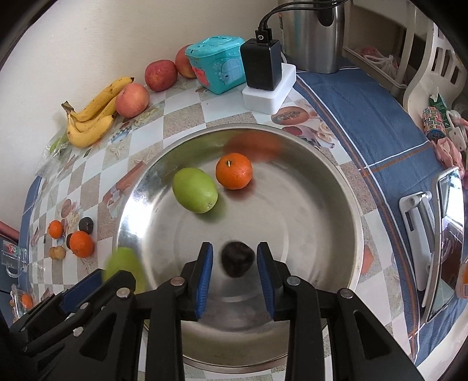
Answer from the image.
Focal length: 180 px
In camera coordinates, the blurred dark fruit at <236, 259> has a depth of 157 mm.
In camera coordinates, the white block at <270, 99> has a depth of 198 mm.
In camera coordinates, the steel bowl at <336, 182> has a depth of 135 mm.
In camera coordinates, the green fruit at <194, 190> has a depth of 158 mm.
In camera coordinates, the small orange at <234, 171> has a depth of 162 mm.
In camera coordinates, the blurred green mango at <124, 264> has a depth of 121 mm.
